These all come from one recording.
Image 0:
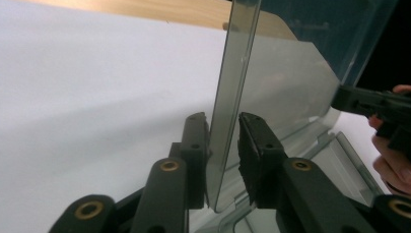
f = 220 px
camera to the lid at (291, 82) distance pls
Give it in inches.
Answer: I'd estimate 6.9 in.
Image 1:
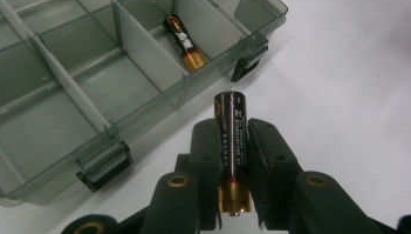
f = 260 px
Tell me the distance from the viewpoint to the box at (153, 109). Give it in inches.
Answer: I'd say 5.3 in.
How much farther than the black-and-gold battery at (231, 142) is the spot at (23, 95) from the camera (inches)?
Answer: Looks like 2.5 in.
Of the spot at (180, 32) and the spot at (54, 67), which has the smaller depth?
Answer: The spot at (54, 67) is in front.
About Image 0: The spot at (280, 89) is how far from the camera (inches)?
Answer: It's 6.6 in away.
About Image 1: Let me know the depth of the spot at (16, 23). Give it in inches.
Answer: 5.3 in.
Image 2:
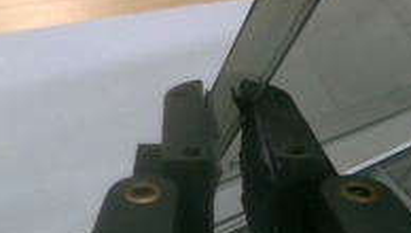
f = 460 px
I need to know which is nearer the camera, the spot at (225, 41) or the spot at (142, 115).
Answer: The nearer one is the spot at (142, 115).
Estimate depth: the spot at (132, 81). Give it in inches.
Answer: The depth is 10.1 in.
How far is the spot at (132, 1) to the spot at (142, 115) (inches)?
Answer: ~5.6 in
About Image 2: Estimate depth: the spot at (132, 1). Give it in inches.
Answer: 13.7 in from the camera.
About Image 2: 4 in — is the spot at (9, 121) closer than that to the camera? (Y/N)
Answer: N
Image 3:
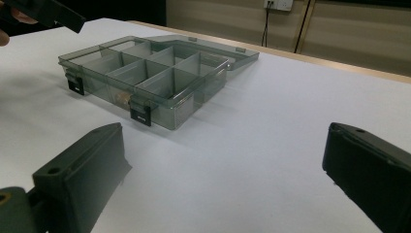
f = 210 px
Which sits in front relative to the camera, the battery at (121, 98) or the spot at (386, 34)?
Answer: The battery at (121, 98) is the nearer one.
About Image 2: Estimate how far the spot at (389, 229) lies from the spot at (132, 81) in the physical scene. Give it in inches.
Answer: About 8.0 in apart.
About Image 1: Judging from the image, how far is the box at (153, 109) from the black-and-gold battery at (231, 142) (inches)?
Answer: About 2.4 in.
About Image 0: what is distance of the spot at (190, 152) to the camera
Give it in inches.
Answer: It's about 3.0 in away.
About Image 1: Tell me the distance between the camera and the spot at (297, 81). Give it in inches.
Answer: The spot at (297, 81) sits about 8.3 in away.
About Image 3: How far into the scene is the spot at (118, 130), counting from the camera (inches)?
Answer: Close to 3.2 in.
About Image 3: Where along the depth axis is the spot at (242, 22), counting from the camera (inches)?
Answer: Estimated at 59.4 in.
